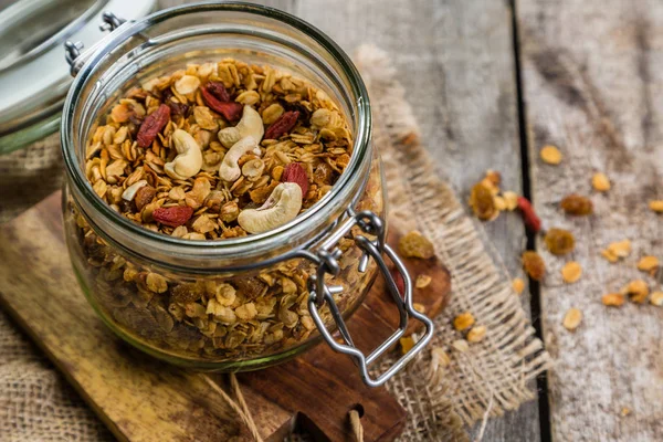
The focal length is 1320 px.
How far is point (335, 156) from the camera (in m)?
0.417
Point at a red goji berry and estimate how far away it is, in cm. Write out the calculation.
Location: (153, 125)
Opposite edges: (138, 145), (167, 105)
Size in pixels = √((167 − 138)² + (145 − 105)²) = 49 px
Real size ≈ 1.6 cm
Distance from the camera = focal length × real size ÷ size in pixels = 1320 × 1.6 ÷ 49 = 43.1 cm
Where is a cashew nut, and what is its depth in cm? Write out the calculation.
Location: (273, 209)
Opposite edges: (242, 228), (301, 191)
Size in pixels = √((301 − 242)² + (228 − 191)²) = 70 px
Real size ≈ 2.1 cm
Distance from the camera = focal length × real size ÷ size in pixels = 1320 × 2.1 ÷ 70 = 39.6 cm
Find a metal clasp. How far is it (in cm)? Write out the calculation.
Location: (399, 300)
Opposite edges: (344, 222), (388, 379)
Size in pixels = √((388 − 344)² + (379 − 222)²) = 163 px
Real size ≈ 4.7 cm
Distance from the camera = focal length × real size ÷ size in pixels = 1320 × 4.7 ÷ 163 = 38.1 cm
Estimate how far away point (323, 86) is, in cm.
43.8
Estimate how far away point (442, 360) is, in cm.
47.4
